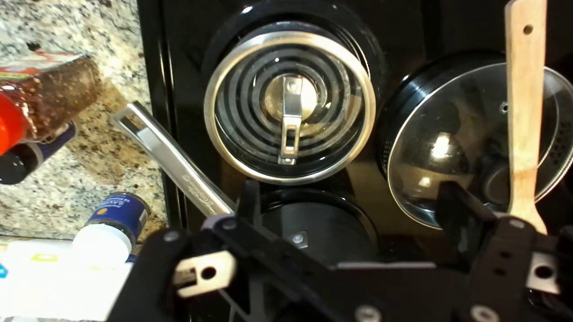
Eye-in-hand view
between pixel <300, 295> and pixel <241, 27> which is further from camera
Format: JSON Answer: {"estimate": "pixel <241, 27>"}
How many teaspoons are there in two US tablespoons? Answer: There are six teaspoons in two US tablespoons.
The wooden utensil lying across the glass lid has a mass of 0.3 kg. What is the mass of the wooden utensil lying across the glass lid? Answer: The wooden utensil has a mass of 0.3 kg.
Can you tell if pixel <493, 114> is closer to the camera than the wooden spoon at <524, 121>? Format: JSON Answer: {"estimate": false}
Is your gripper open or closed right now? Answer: It is open
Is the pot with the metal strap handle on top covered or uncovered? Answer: Covered by a glass lid
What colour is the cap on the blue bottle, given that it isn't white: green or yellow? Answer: White
